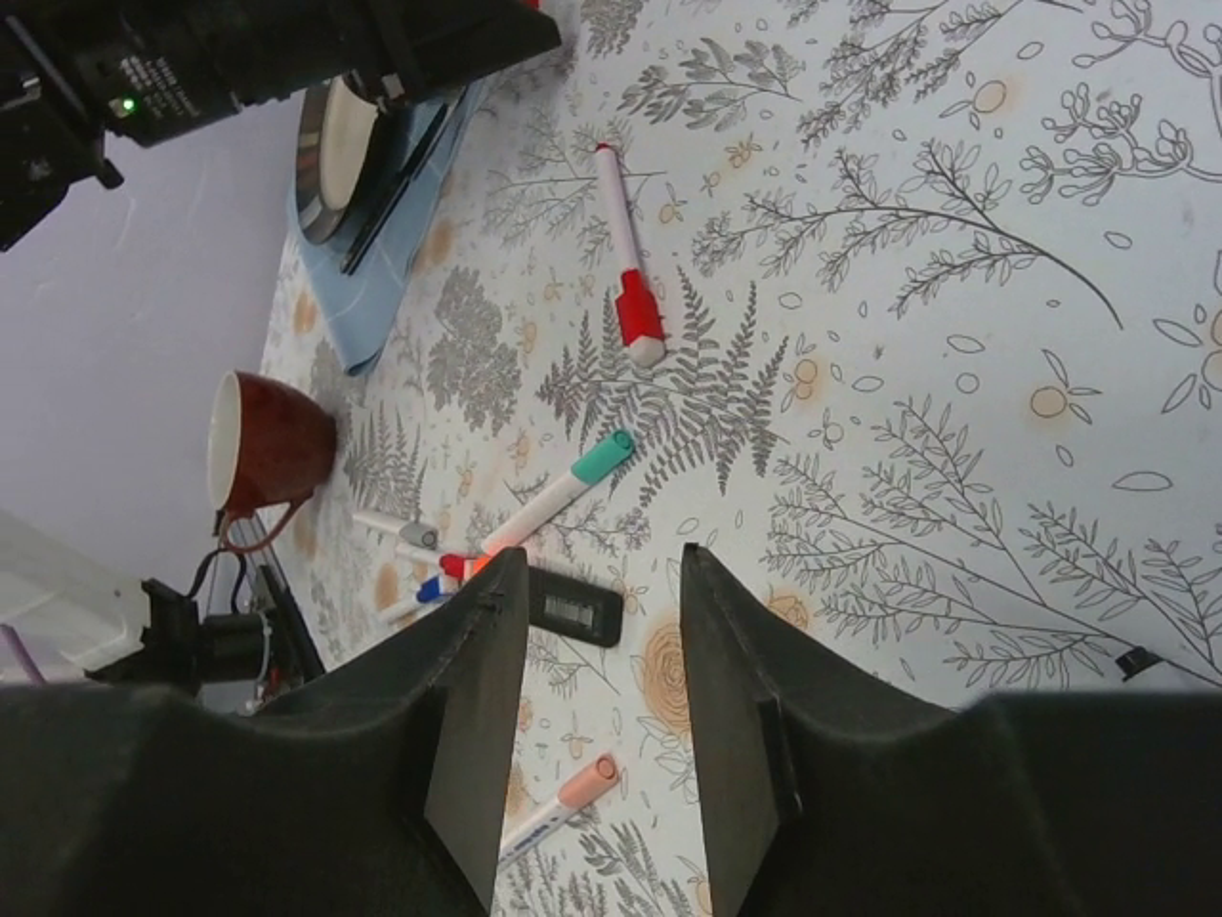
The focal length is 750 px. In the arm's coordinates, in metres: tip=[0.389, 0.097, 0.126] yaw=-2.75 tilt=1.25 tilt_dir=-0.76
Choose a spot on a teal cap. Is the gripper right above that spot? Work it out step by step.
Teal cap: pixel (617, 447)
Where the gripper would land: (903, 576)
Gap right in the picture ≈ -0.122 m
Gap up in the picture ≈ 0.057 m
Picture right, in the arm's axes = (cos(yaw), sin(yaw)) = (cos(-2.75), sin(-2.75)) = (-0.924, -0.382)
Picture up, in the arm's axes = (-sin(yaw), cos(yaw)) = (0.382, -0.924)
Move = gap right × picture right + gap up × picture up = -0.122 × (-0.924, -0.382) + 0.057 × (0.382, -0.924) = (0.135, -0.006) m
New position = tip + move = (0.389, 0.097) + (0.135, -0.006) = (0.524, 0.091) m
Length of the move = √(0.135² + (-0.006)²) = 0.135 m
Lined up (within 0.02 m)? 0.135 ≥ 0.02, so no
